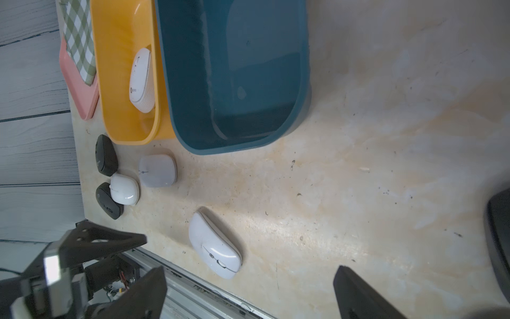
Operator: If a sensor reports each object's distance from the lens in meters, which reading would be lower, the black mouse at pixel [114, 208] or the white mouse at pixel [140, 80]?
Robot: the white mouse
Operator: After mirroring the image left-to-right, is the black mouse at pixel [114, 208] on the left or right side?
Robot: right
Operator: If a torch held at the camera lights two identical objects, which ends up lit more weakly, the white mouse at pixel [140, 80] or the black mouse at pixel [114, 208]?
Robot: the black mouse
